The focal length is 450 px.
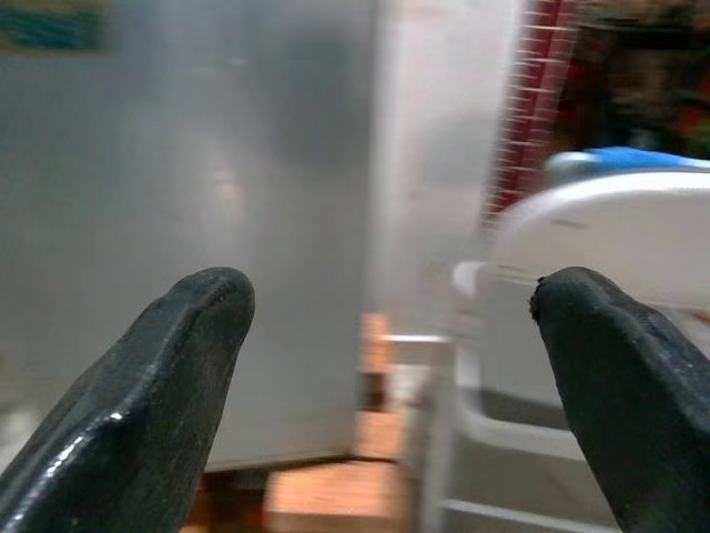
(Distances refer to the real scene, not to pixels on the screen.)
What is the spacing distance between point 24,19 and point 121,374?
1.326 ft

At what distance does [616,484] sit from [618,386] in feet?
0.054

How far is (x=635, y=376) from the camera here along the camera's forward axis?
0.223ft

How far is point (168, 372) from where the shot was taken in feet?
0.209

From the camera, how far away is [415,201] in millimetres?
938

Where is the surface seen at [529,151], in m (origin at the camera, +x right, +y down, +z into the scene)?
(0.349, -0.224, 0.891)

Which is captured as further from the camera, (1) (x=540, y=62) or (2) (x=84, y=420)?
(1) (x=540, y=62)

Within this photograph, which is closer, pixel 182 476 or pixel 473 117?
pixel 182 476

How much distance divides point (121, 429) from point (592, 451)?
0.077 m

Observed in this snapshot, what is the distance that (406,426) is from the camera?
0.904 metres

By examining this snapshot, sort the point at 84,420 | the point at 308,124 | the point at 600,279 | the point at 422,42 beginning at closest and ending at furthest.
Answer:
1. the point at 84,420
2. the point at 600,279
3. the point at 308,124
4. the point at 422,42

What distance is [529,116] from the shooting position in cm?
85.5

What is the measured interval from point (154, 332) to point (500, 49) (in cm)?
91.0

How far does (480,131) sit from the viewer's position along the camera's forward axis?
34.69 inches

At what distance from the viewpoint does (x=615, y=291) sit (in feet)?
0.274

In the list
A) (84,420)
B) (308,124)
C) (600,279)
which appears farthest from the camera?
(308,124)

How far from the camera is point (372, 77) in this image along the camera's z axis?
402mm

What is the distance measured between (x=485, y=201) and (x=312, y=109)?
2.009 ft

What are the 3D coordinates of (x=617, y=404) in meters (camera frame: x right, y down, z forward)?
(0.043, 0.023, 0.072)

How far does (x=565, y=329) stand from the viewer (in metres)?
0.090

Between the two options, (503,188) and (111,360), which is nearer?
(111,360)

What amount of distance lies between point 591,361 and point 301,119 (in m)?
0.376

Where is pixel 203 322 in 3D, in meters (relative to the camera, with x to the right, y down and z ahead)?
(-0.026, 0.010, 0.076)
